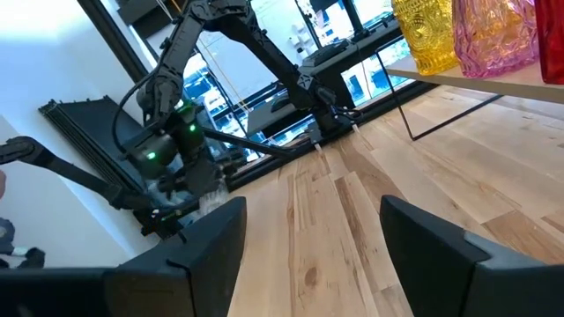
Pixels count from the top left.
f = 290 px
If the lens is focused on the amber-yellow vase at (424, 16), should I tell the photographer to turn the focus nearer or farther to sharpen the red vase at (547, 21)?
nearer
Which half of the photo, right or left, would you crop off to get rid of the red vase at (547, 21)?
right
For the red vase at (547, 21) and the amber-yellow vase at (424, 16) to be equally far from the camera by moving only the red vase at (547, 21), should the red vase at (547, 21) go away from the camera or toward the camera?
away from the camera
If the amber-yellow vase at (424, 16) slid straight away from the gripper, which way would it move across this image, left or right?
right
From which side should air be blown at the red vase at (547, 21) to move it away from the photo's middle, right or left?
left
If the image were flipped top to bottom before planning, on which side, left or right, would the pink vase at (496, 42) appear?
right
